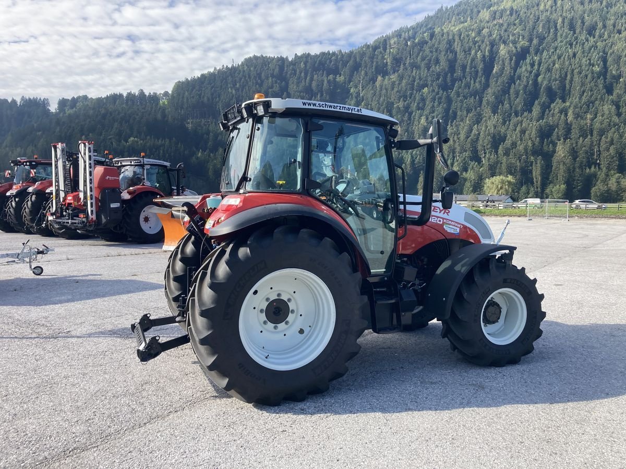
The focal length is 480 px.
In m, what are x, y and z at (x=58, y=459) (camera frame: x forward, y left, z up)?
(2.59, 1.38, -1.23)

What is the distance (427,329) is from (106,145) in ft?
238

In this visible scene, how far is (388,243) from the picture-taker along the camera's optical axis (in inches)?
168

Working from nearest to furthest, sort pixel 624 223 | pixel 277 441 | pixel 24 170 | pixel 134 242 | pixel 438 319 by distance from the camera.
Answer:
1. pixel 277 441
2. pixel 438 319
3. pixel 134 242
4. pixel 24 170
5. pixel 624 223

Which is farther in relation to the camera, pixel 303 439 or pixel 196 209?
pixel 196 209

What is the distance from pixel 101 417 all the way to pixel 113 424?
156 mm

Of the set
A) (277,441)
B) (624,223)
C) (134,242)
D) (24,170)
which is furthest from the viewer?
(624,223)

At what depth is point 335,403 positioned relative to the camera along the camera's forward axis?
338 cm

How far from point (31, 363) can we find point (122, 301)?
2556mm

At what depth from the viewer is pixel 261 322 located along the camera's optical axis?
355 centimetres

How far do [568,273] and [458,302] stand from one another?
21.6 ft

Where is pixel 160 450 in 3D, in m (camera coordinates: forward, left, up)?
(2.70, 0.86, -1.22)

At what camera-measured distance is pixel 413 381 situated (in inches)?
149

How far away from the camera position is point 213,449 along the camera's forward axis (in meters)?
2.72

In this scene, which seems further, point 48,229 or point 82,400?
point 48,229

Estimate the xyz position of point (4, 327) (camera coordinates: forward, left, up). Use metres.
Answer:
(5.32, 3.44, -1.04)

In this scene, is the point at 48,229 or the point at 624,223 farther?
the point at 624,223

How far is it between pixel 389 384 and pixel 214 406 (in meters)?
1.35

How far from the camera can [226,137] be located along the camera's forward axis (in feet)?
15.9

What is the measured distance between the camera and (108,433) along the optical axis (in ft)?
9.47

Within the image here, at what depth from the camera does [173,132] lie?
77.2 m

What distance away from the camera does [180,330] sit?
5.23m

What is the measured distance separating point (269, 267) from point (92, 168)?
1120 cm
